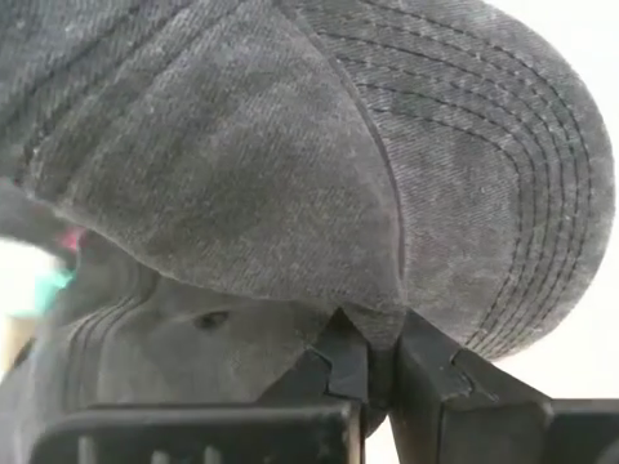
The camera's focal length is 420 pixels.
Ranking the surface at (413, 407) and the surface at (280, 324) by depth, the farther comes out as the surface at (280, 324).
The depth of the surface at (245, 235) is 10 centimeters.
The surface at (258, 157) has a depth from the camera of 9 centimeters.
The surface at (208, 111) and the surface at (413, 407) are 7 centimeters apart.
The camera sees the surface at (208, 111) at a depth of 9 centimeters.
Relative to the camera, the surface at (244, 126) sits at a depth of 9 centimeters.
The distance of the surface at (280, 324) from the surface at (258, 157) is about 4 centimeters.
